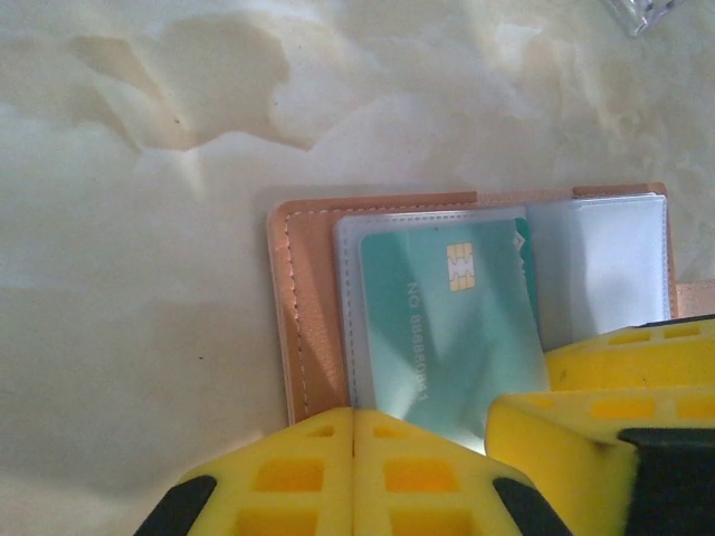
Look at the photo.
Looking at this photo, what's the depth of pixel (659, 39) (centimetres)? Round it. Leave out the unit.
18
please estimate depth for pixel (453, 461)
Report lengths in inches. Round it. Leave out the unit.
3
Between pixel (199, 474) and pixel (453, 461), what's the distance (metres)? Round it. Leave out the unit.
0.04
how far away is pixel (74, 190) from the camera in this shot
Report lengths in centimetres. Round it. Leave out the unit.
7
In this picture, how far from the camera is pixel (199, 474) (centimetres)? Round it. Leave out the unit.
6
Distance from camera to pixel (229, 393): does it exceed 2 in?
Yes
